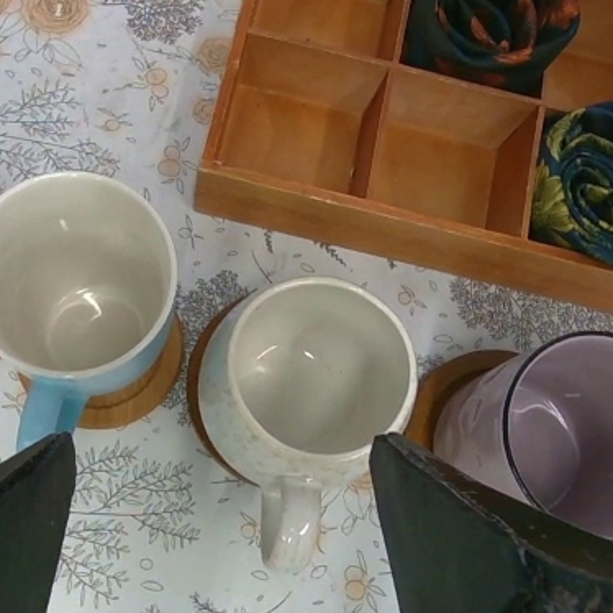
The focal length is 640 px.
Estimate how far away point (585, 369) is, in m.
0.301
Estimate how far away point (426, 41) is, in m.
0.334
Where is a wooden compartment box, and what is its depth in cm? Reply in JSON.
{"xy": [341, 145], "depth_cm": 38.1}
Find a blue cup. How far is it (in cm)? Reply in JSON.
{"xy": [68, 264], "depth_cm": 31.4}
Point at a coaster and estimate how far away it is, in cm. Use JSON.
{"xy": [115, 410], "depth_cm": 33.6}
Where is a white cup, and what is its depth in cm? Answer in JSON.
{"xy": [308, 366], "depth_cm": 34.6}
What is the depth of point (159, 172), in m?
0.372
